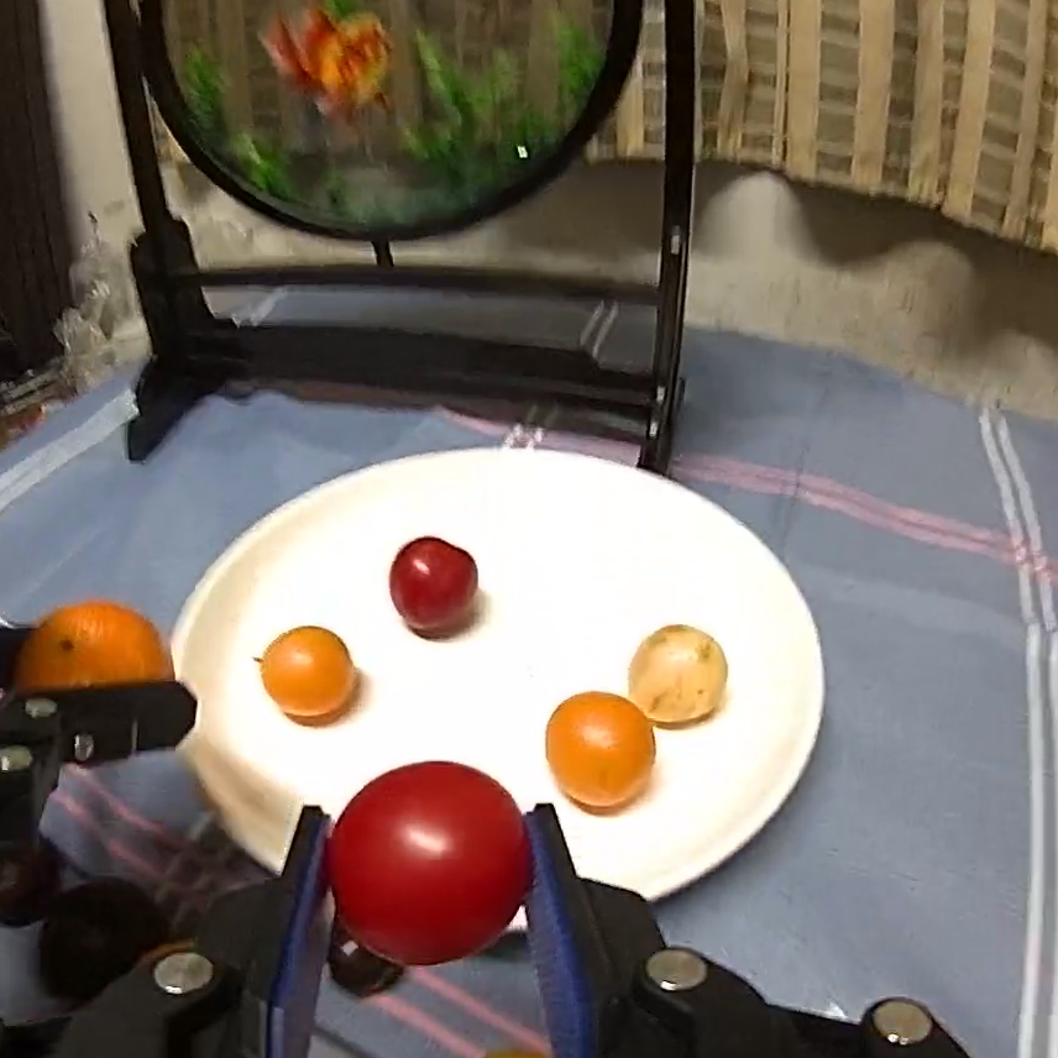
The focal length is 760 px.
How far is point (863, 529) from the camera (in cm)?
35.0
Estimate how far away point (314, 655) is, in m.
0.285
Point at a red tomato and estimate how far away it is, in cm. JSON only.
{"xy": [431, 863], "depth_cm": 10.3}
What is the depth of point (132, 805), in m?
0.282
